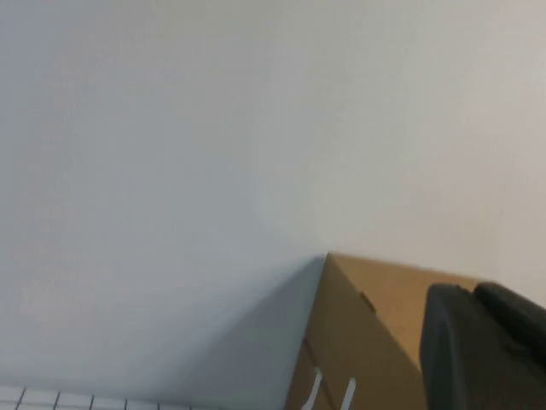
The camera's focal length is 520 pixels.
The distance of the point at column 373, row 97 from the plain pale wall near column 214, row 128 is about 18.1 centimeters.
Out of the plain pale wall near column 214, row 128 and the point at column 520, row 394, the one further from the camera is the plain pale wall near column 214, row 128.
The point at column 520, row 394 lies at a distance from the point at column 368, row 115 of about 54.0 centimeters.
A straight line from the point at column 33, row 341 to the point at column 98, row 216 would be 18.5 centimeters long.
